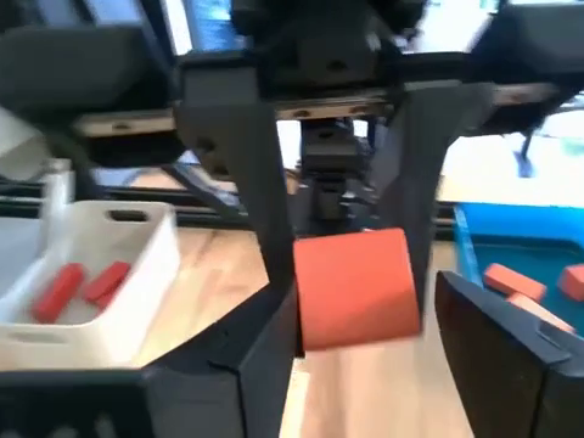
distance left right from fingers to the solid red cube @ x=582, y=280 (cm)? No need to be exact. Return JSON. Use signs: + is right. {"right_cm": 28}
